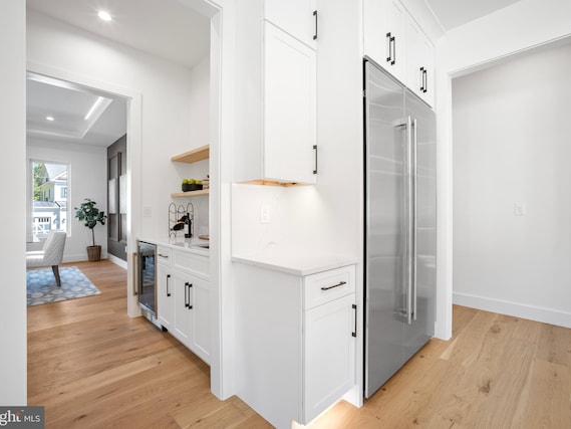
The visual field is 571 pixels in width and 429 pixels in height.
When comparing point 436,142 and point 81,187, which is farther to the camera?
point 81,187

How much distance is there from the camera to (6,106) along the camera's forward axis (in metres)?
1.12

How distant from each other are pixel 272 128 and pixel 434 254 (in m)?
1.87

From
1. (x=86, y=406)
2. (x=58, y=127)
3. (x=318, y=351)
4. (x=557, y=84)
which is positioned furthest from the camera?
(x=58, y=127)

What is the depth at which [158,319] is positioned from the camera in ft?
8.98

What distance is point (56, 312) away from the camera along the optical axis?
3.31 m

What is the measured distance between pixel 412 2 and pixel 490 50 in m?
0.79

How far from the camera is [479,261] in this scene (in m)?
3.25

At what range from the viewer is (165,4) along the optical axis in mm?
2511

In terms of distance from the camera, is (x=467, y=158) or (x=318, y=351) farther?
(x=467, y=158)

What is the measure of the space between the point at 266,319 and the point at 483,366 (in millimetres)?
1747

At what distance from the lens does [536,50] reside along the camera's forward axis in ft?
6.95

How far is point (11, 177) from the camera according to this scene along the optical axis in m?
1.14

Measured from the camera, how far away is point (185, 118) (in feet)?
11.5

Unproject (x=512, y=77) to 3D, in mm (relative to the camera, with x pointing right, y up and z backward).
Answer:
(2488, 1493, -2989)

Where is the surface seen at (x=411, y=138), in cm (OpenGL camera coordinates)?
(95, 57, -207)

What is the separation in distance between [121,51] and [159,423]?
3404 mm

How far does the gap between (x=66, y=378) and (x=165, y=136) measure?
240 cm

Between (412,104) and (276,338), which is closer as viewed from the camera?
(276,338)

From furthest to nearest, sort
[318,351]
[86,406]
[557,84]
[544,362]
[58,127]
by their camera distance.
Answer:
[58,127] > [557,84] > [544,362] > [86,406] > [318,351]

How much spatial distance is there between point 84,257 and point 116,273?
2.26 meters

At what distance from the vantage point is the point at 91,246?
22.3 feet

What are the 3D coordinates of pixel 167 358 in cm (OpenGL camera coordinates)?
(-93, -114, -228)
